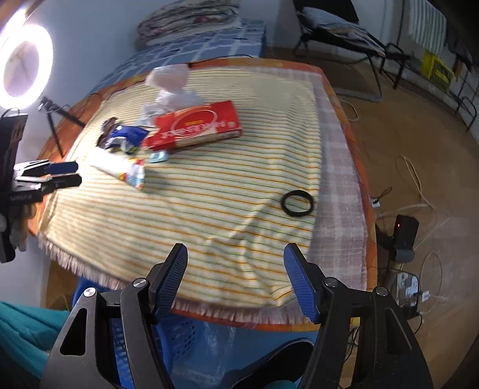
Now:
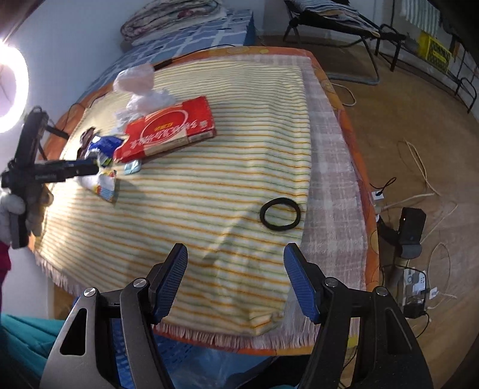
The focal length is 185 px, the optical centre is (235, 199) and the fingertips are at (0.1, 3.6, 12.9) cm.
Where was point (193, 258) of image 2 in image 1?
[220, 238]
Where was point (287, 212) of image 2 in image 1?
[302, 202]
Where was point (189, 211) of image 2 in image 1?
[217, 197]
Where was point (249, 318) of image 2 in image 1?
[271, 291]
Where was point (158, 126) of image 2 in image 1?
[189, 121]
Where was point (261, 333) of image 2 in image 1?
[283, 303]
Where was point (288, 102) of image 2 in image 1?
[302, 113]
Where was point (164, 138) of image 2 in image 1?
[195, 133]
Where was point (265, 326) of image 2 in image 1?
[287, 296]
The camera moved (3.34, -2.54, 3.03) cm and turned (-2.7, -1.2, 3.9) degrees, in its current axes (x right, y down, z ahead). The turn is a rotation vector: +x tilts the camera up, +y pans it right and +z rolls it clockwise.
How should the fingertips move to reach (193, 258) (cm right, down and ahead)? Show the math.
In image 1: (220, 238)
Lens distortion: too large to triangulate
Estimated depth ≈ 17.9 cm
Right of the camera ≈ -4.3 cm
Down from the camera ≈ 6.1 cm
Offset = (right, down, depth) - fingertips = (-4.3, 6.1, 17.9) - (0.1, 3.6, 12.9) = (-4.4, 2.5, 5.0) cm
Is that point where the fingertips would close? no
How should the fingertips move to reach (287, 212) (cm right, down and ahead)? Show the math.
In image 1: (302, 202)
Lens distortion: small
Without the rotation = (302, 202) rotated by (2.7, 1.2, -3.9) degrees = (306, 189)
Shift in y = 189 - 212 = -23 px
Pixels from centre = 189 - 199 = -10 px
Depth = (focal length × move down - pixels from centre × move ahead) / shift = (185 × (-2.54) - (-10) × 3.03) / (-23) = (-469.9 - (-30.3)) / (-23) = -439.6 / (-23) = 19.1 cm
Right of the camera = (x - centre x) × depth / focal length = (287 - 235) × 19.1 / 185 = 5.4 cm
Down from the camera = (y - centre y) × depth / focal length = (212 - 199) × 19.1 / 185 = 1.3 cm
Offset = (right, down, depth) - fingertips = (5.4, 1.3, 19.1) - (0.1, 3.6, 12.9) = (5.3, -2.3, 6.2) cm
Is that point where the fingertips would close? no
